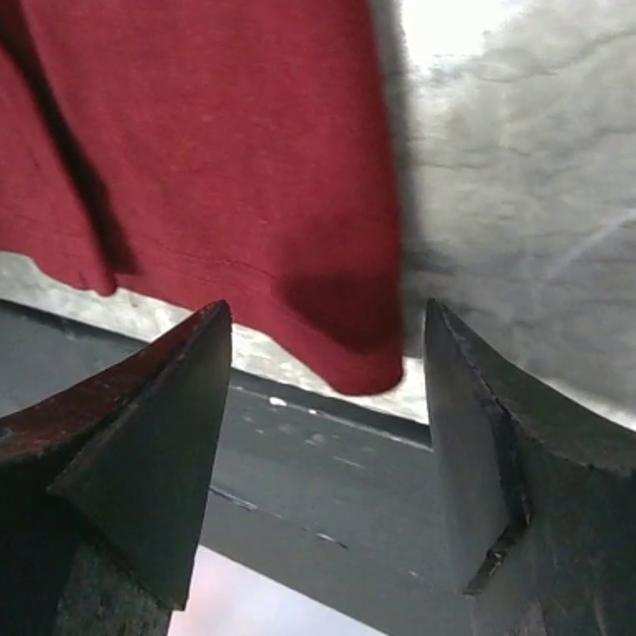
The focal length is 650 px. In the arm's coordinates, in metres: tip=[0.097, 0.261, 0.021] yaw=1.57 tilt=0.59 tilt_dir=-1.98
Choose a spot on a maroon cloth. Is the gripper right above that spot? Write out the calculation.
Maroon cloth: pixel (102, 56)
Going straight down, the gripper lands at: (333, 314)
Gap right in the picture: about -0.069 m
Gap up in the picture: about 0.047 m
Picture right, in the arm's axes = (cos(yaw), sin(yaw)) = (cos(1.57), sin(1.57)) = (0.001, 1.000)
Picture up, in the arm's axes = (-sin(yaw), cos(yaw)) = (-1.000, 0.001)
Move = gap right * picture right + gap up * picture up = -0.069 * (0.001, 1.000) + 0.047 * (-1.000, 0.001) = (-0.047, -0.069) m
Goal = tip + move = (0.097, 0.261) + (-0.047, -0.069) = (0.050, 0.192) m
Length of the move = sqrt((-0.047)^2 + (-0.069)^2) = 0.083 m
Lined up (within 0.02 m)? 0.083 >= 0.02, so no
